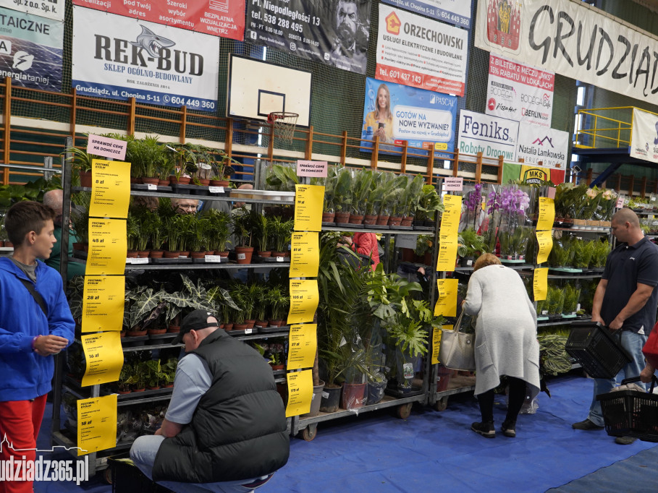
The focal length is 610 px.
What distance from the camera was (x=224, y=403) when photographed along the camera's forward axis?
8.26 feet

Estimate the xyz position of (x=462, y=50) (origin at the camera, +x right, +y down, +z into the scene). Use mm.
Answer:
(2507, -3663, 11382)

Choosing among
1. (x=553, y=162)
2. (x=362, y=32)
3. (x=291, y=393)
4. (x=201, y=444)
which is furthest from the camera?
(x=553, y=162)

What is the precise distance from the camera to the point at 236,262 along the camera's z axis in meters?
3.94

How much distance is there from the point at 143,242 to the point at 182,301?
410 mm

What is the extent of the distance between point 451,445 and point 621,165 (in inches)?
551

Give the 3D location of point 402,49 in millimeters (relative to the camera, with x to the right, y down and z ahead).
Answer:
(1270, -3423, 10583)

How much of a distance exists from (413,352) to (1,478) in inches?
114

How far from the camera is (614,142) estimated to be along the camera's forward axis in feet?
51.8

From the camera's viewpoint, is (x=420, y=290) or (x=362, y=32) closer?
(x=420, y=290)

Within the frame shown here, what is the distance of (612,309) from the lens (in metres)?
4.74

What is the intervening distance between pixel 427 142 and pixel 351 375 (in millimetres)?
7558

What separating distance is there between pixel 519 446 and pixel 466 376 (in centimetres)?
120

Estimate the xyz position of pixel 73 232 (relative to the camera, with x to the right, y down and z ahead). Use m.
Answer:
(-1.50, -0.08, 3.62)

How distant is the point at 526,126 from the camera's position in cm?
1276

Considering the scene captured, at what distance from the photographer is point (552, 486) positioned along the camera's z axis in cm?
376

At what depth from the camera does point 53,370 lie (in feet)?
9.41

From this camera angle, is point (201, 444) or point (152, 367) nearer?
point (201, 444)

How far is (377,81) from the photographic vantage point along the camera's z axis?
410 inches

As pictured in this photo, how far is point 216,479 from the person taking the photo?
254cm

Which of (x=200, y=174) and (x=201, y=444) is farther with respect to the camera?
(x=200, y=174)

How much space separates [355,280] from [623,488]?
220cm

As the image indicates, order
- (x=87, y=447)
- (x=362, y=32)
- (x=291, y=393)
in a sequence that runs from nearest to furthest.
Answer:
(x=87, y=447) < (x=291, y=393) < (x=362, y=32)
